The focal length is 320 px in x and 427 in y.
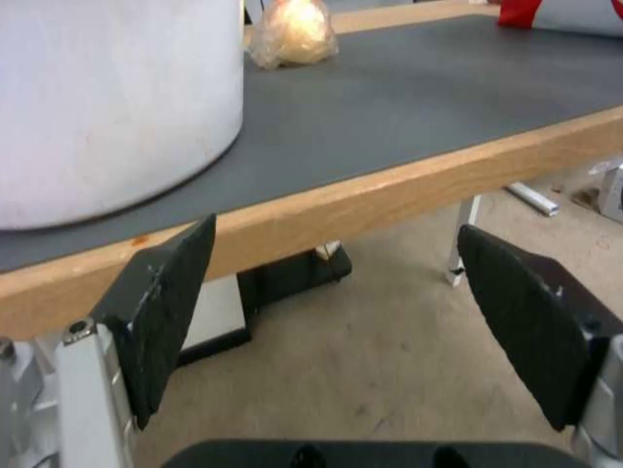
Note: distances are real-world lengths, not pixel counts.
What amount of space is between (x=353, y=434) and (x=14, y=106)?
0.91 metres

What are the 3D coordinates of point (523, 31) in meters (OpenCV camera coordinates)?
(0.314, -0.225, 0.465)

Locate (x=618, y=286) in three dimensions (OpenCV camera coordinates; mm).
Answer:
(1170, 151, 1195)

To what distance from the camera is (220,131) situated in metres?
0.20

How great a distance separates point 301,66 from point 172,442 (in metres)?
0.88

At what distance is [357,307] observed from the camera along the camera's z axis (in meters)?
1.19

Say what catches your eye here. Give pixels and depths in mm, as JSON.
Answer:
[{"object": "bun", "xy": [294, 32], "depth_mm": 362}, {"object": "bowl", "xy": [116, 97], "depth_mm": 146}]

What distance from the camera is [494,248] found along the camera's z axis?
3.94 inches

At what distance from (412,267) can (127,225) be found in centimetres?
126.1

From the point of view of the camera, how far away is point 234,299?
1069 millimetres

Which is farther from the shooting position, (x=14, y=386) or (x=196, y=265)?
(x=196, y=265)

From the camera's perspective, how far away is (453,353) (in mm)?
1027

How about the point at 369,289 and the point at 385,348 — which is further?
the point at 369,289

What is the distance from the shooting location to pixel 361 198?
0.19 m

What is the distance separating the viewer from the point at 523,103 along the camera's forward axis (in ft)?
0.87

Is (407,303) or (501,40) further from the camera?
(407,303)

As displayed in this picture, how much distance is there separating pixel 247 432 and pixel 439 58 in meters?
0.85

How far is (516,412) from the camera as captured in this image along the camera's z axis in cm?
88.6
